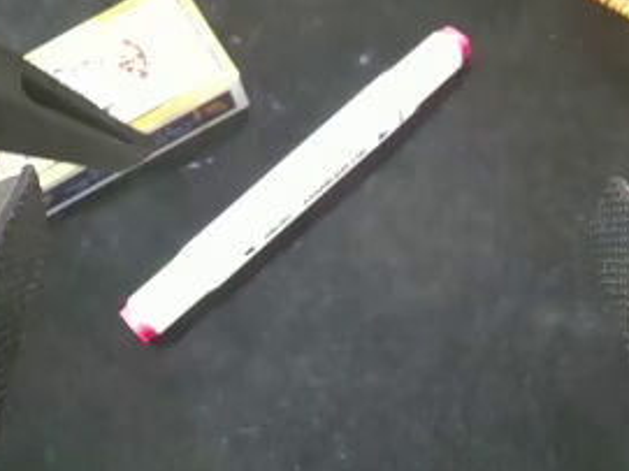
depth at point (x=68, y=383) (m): 0.24
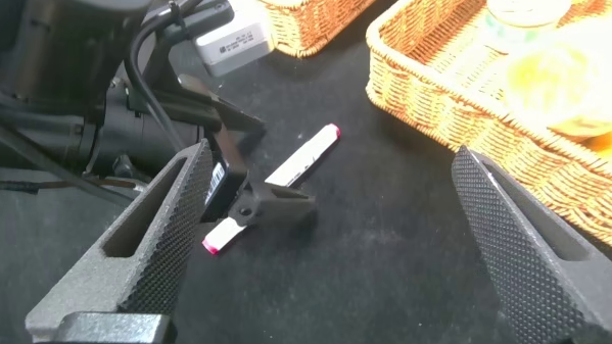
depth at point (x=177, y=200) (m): 0.10
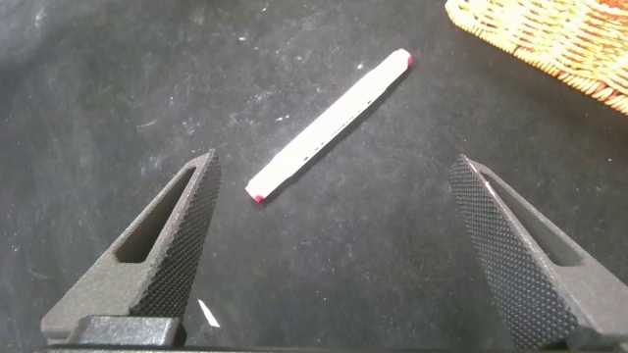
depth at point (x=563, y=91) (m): 0.20
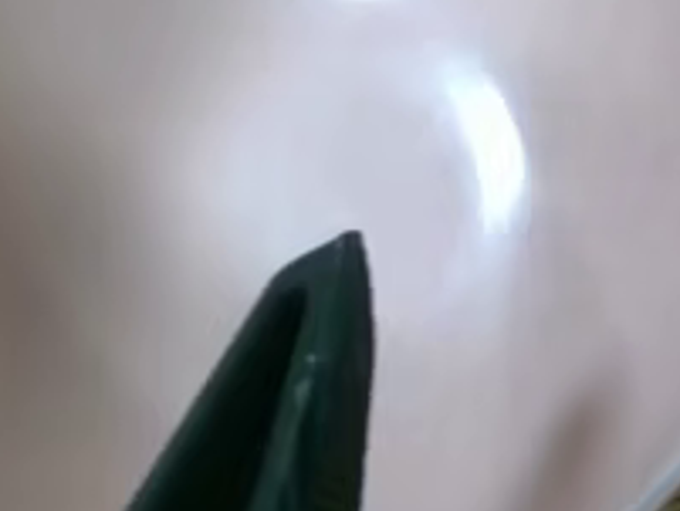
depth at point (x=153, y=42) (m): 0.22
